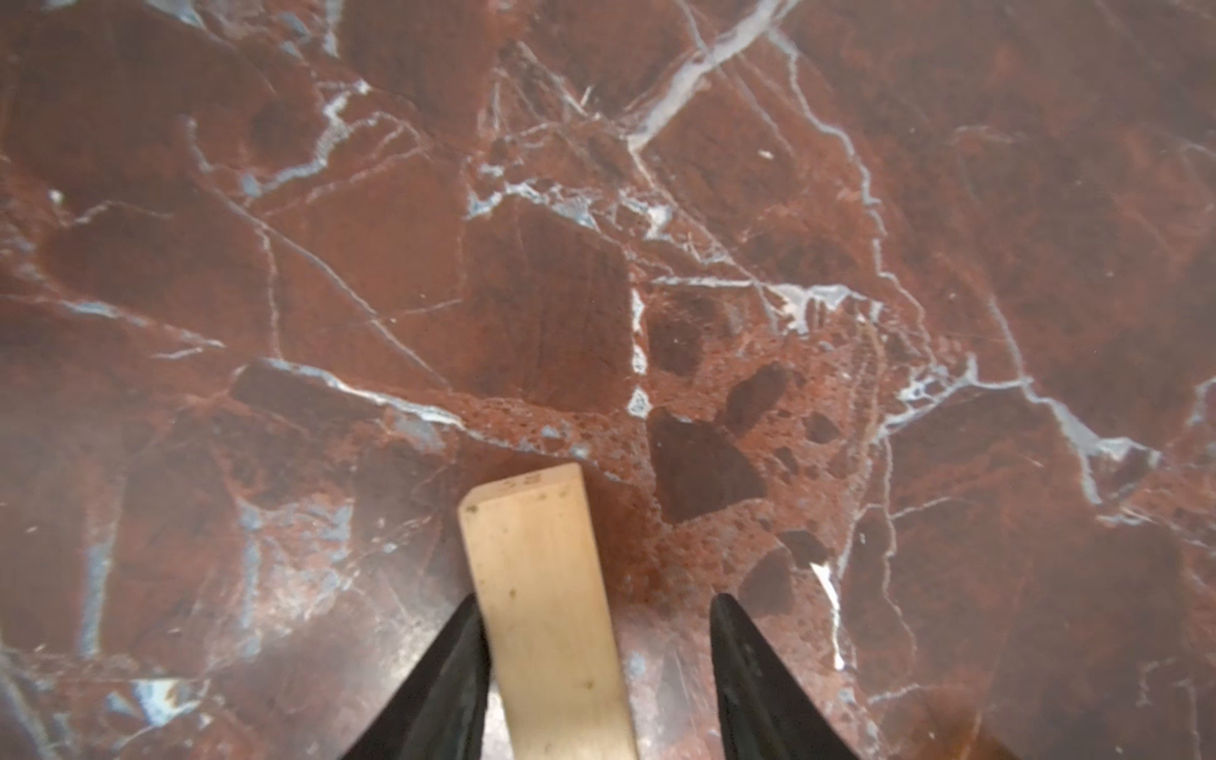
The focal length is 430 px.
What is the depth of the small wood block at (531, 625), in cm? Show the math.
Real span ≈ 2.4 cm
Edge pixels: (487, 635), (608, 610)
Span in pixels = √((608 − 487)² + (635 − 610)²) = 124 px
Distance from the camera = focal length × real span ÷ span in pixels = 430 × 2.4 ÷ 124 = 8.3 cm
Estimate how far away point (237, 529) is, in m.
0.093
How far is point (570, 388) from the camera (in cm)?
9.9
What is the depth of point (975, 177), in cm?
10.7
